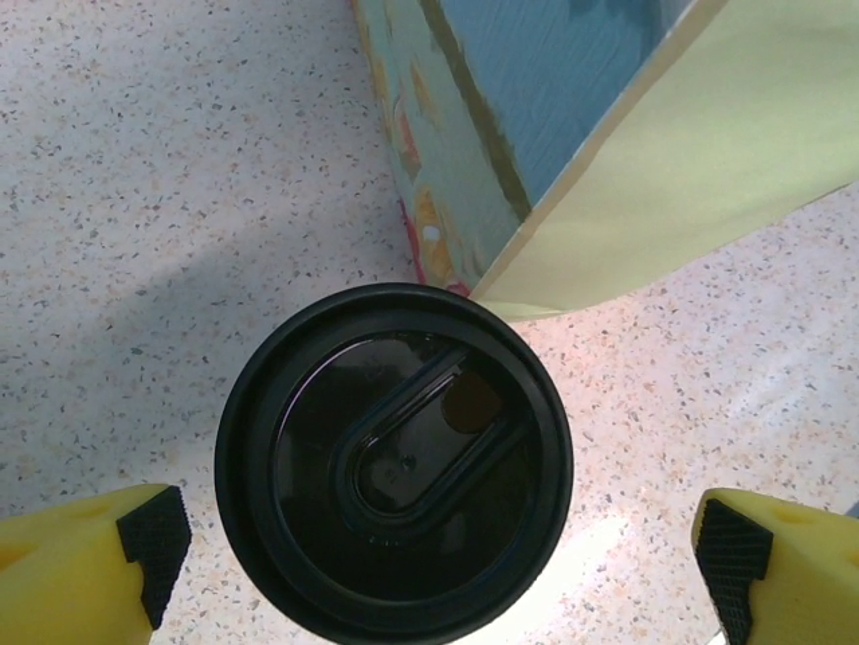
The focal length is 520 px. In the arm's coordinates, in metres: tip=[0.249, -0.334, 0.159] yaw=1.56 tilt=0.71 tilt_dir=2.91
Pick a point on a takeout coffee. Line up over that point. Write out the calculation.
Takeout coffee: pixel (395, 464)
Where the gripper would land: (416, 498)
Offset right in the image ≈ -0.004 m
Offset up in the image ≈ 0.008 m
Image right, in the arm's axes = (cos(yaw), sin(yaw)) = (cos(1.56), sin(1.56)) = (0.011, 1.000)
Image up, in the arm's axes = (-sin(yaw), cos(yaw)) = (-1.000, 0.011)
Move = offset right · image right + offset up · image up = -0.004 · (0.011, 1.000) + 0.008 · (-1.000, 0.011) = (-0.008, -0.004) m
New position = tip + move = (0.249, -0.334) + (-0.008, -0.004) = (0.241, -0.338) m
Length of the move = √((-0.008)² + (-0.004)²) = 0.009 m
Lined up before moving (within 0.02 m)? 0.009 < 0.02, so yes
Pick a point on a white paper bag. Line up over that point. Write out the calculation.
White paper bag: pixel (698, 148)
Where the gripper would land: (416, 498)
Offset right in the image ≈ 0.043 m
Offset up in the image ≈ 0.063 m
Image right, in the arm's axes = (cos(yaw), sin(yaw)) = (cos(1.56), sin(1.56)) = (0.011, 1.000)
Image up, in the arm's axes = (-sin(yaw), cos(yaw)) = (-1.000, 0.011)
Move = offset right · image right + offset up · image up = 0.043 · (0.011, 1.000) + 0.063 · (-1.000, 0.011) = (-0.063, 0.044) m
New position = tip + move = (0.249, -0.334) + (-0.063, 0.044) = (0.186, -0.290) m
Length of the move = √((-0.063)² + 0.044²) = 0.077 m
Lined up before moving (within 0.02 m)? 0.077 ≥ 0.02, so no
